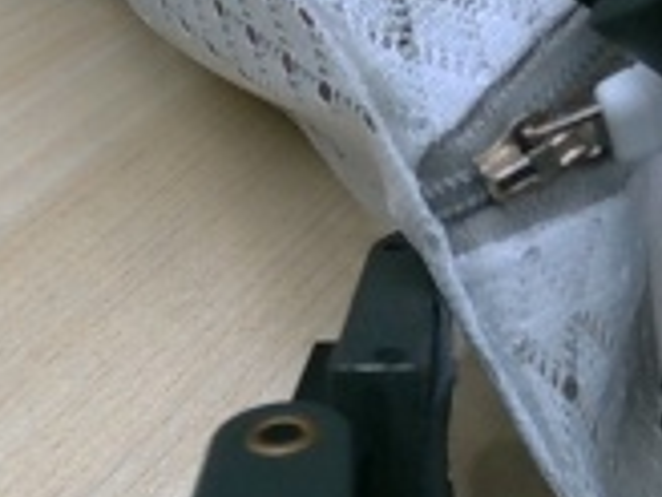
[request] Does the camera see the spot at pixel 26,450 from a shorter distance than the spot at pixel 401,260? Yes or no?
[reply] No
[request] Between the spot at pixel 22,353 and the spot at pixel 26,450, how far is it?
[reply] roughly 1.3 cm
[request] Compared to the spot at pixel 417,345, how much farther from the lens is the spot at pixel 482,406?
[reply] by 4.1 cm
[request] What's the as-the-crow-flies distance from the spot at pixel 482,406 to the spot at pixel 401,260?
[reply] Somewhere around 3.3 cm.
[request] Guess how far the spot at pixel 361,232 is from the lens.
[reply] Somewhere near 13.1 cm.
[request] Range to the spot at pixel 22,353?
[reply] I'd say 12.2 cm.
